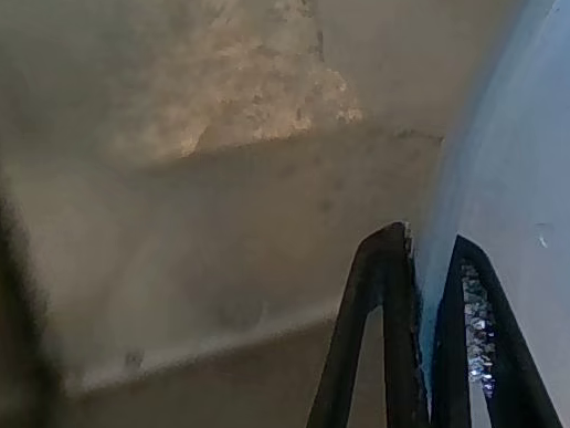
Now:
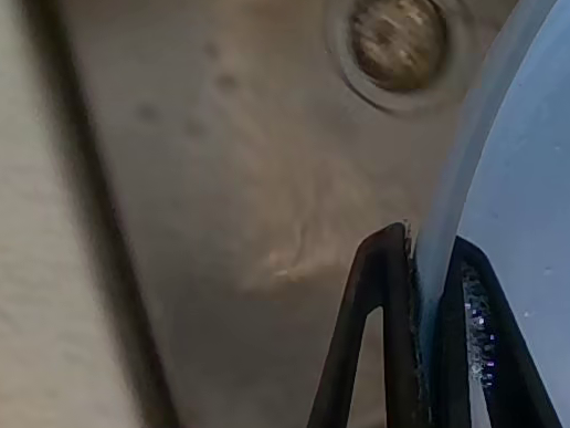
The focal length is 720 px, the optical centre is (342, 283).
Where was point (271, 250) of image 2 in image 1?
[171, 117]
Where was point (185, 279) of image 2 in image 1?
[55, 144]
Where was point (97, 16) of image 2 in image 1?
out of view
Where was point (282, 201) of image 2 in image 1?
[191, 54]
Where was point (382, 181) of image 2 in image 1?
[323, 43]
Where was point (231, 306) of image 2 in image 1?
[114, 184]
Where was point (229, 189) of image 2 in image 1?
[121, 30]
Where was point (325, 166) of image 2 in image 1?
[252, 13]
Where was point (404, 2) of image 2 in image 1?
out of view
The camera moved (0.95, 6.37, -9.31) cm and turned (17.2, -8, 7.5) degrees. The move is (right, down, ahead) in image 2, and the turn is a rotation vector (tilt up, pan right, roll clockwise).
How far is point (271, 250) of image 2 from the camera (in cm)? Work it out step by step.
Match in image 1: (171, 117)
Lens distortion: small
Corrected for the turn = (171, 117) rotated by (-17.2, 8, -7.5) degrees = (272, 353)
Shift in y = 353 - 250 = 103 px
Pixels from centre = 353 - 283 = 70 px
Depth = (focal length * move down - pixels from centre * move ahead) / shift = (720 * 6.37 - 70 * (-9.31)) / 103 = (4586.4 - (-651.7)) / 103 = 5238.1 / 103 = 50.9 cm
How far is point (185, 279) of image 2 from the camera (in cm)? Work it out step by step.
Match in image 1: (55, 144)
Lens distortion: small
Corrected for the turn = (55, 144) rotated by (-17.2, 8, -7.5) degrees = (167, 394)
Shift in y = 394 - 279 = 115 px
Pixels from centre = 394 - 283 = 111 px
Depth = (focal length * move down - pixels from centre * move ahead) / shift = (720 * 6.37 - 111 * (-9.31)) / 115 = (4586.4 - (-1033.41)) / 115 = 5619.81 / 115 = 48.9 cm
